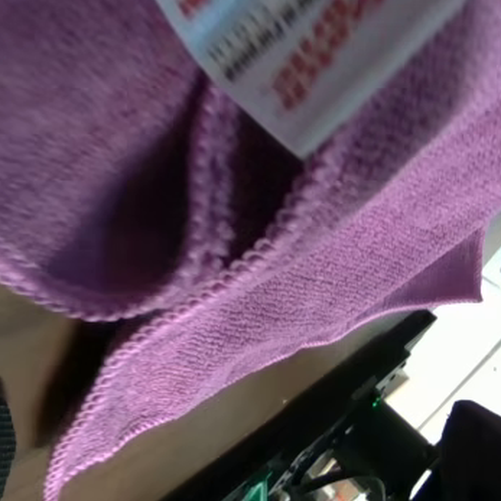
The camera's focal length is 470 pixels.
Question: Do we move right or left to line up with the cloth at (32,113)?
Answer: left

